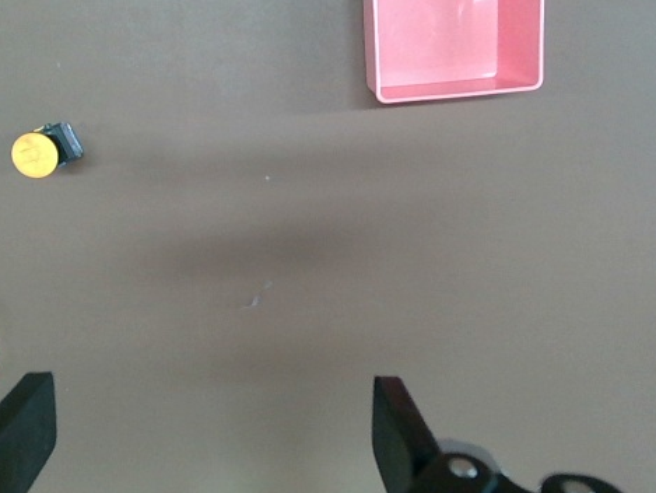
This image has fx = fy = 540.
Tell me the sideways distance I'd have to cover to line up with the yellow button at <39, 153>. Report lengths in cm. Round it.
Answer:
left by 17 cm
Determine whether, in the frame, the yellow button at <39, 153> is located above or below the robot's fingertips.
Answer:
above
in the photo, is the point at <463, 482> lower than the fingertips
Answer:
yes
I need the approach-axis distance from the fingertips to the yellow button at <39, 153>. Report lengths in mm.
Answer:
304 mm
